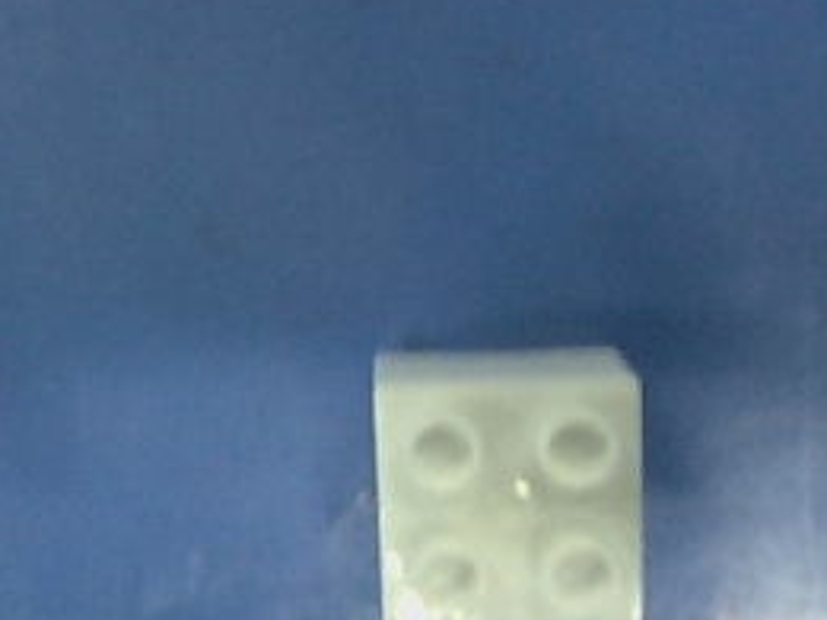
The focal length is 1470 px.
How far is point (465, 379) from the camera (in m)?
0.206
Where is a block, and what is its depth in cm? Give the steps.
Location: (507, 449)
Opposite edges: (380, 493), (641, 488)
Span in pixels = sqrt((641 - 380)**2 + (493 - 488)**2) = 261 px
Actual span ~ 3.6 cm
Distance from the camera = focal length * actual span / span in pixels = 1470 * 3.6 / 261 = 20.3 cm
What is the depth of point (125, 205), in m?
0.222
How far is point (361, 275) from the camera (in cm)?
22.3
